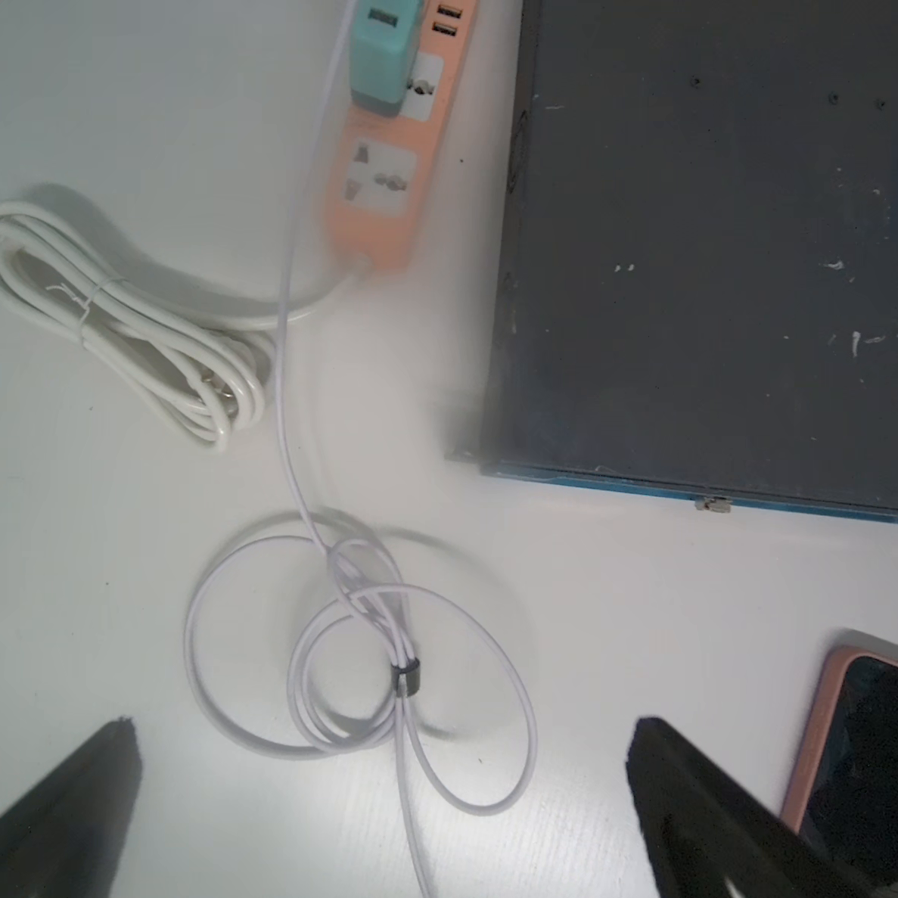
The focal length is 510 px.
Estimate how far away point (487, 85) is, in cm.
29.4
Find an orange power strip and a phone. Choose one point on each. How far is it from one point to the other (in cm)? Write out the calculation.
Orange power strip: at (390, 146), depth ≈ 26.0 cm
Phone: at (890, 726), depth ≈ 26.8 cm
Gap in the image plane ≈ 38.7 cm
Depth gap = 26.8 - 26.0 = 0.8 cm
Total distance = √(gap in the image plane² + depth gap²) = √(38.7² + 0.8²) = 38.7 cm
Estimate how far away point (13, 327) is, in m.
0.286
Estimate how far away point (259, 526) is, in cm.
28.0
